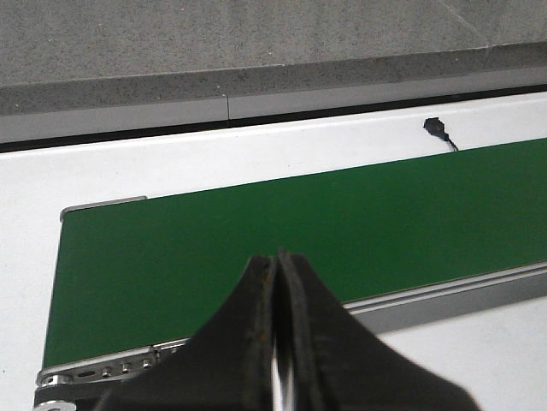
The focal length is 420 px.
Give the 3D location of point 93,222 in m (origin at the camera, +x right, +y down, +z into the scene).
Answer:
(-0.167, 0.033, 0.390)

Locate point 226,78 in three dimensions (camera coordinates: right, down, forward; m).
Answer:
(-0.061, -0.139, 0.541)

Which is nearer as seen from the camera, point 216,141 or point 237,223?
point 237,223

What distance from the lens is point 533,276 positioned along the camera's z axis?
38.2 centimetres

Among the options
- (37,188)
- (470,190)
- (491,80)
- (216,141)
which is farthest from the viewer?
(491,80)

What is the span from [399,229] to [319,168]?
0.18 meters

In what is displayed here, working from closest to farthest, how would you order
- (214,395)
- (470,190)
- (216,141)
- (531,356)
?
(214,395)
(531,356)
(470,190)
(216,141)

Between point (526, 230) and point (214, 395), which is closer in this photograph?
point (214, 395)

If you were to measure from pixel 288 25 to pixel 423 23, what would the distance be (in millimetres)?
204

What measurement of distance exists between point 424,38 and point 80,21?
1.628ft

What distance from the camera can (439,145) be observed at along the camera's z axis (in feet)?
1.92

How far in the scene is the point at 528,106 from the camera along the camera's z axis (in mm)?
655

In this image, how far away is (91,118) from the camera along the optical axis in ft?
1.82

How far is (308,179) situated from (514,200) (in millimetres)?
203

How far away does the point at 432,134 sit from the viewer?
601 mm

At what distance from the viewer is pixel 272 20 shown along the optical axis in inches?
24.91

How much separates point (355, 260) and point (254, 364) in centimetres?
31.3

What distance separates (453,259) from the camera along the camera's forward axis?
0.37 metres

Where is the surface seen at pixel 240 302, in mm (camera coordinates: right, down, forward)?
(-7, 24, 88)

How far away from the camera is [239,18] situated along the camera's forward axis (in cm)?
63.8

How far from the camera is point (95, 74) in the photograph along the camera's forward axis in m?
0.52

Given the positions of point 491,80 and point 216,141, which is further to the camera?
point 491,80

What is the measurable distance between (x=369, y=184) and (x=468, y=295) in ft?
0.45
